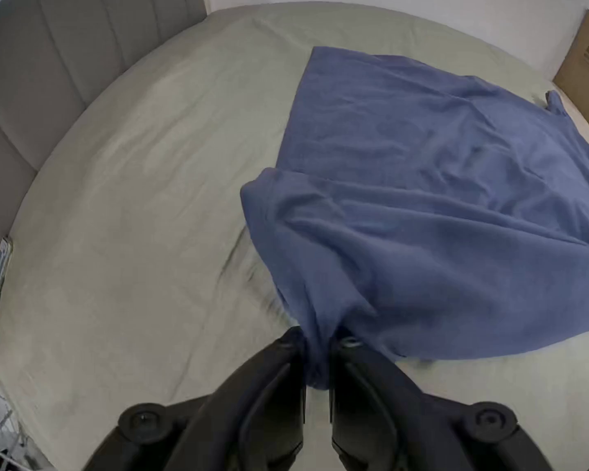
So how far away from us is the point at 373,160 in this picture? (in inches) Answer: ~6.8 in
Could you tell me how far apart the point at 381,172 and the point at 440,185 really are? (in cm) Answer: ~5.1 cm
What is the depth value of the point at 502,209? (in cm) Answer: ~14.4 cm
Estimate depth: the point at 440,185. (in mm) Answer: ~160 mm
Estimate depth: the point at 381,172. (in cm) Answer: ~16.7 cm
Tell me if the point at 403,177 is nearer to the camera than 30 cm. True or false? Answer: True
